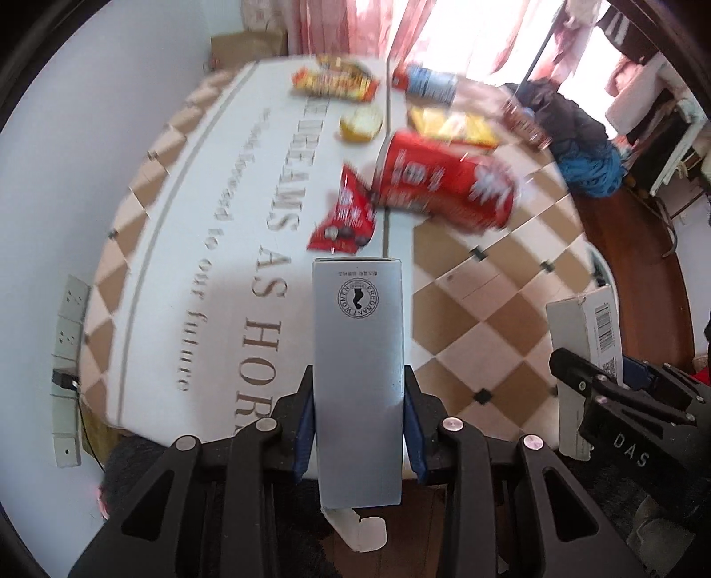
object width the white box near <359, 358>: 0.033 meters
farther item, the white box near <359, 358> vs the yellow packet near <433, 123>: the yellow packet
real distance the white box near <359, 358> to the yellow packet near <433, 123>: 0.281 meters
